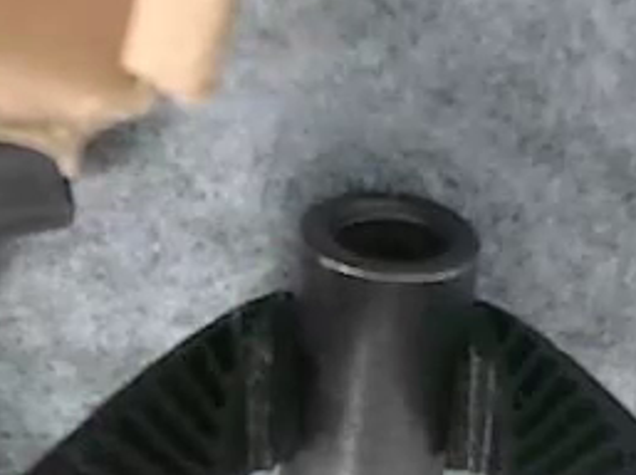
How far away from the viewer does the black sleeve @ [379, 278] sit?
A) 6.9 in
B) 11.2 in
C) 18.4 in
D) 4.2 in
D)
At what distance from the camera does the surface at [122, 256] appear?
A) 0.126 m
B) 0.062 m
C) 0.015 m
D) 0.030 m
A)
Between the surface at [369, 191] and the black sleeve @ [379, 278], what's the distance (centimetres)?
1.7 cm
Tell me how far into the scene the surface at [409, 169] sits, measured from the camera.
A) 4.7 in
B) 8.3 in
A)
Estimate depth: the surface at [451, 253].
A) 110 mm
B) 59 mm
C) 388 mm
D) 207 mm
A)
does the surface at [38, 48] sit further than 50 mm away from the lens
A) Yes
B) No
A)
